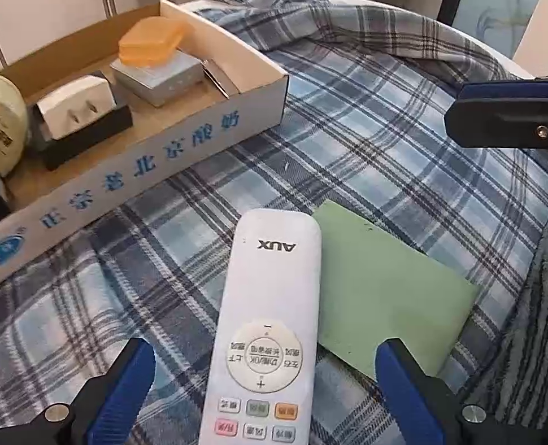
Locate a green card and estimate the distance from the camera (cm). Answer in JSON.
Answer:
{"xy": [385, 287], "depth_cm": 15.4}

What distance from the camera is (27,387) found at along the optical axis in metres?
0.119

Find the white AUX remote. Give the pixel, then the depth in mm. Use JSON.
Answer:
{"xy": [263, 366], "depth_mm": 122}

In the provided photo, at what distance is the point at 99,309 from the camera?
0.461 feet

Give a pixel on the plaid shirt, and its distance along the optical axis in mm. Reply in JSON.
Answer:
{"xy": [379, 140], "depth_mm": 227}

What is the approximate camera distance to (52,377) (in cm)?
12.4

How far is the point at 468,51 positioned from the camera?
10.31 inches

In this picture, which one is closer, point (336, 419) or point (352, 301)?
point (336, 419)

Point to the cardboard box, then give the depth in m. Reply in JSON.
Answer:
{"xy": [108, 185], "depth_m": 0.163}

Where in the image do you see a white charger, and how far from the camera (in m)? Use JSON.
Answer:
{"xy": [74, 112], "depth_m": 0.178}

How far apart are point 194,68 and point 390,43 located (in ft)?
0.614

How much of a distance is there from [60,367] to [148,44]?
216mm

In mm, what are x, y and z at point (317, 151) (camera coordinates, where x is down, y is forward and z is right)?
(-45, 216, 27)

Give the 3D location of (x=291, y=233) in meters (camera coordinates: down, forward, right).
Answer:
(0.005, 0.158, 0.008)

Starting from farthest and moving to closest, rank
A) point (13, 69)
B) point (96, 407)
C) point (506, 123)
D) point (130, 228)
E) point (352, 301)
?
point (13, 69) > point (130, 228) > point (352, 301) > point (506, 123) > point (96, 407)

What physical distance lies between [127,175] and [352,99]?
6.99 inches

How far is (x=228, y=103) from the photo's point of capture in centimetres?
18.2

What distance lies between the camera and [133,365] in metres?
0.089

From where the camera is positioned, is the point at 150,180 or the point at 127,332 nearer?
the point at 127,332

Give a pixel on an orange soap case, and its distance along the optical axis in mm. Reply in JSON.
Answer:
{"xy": [151, 44], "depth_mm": 218}

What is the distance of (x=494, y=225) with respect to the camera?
19.1 centimetres

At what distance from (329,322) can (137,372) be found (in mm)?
85

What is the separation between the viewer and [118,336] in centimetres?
13.4
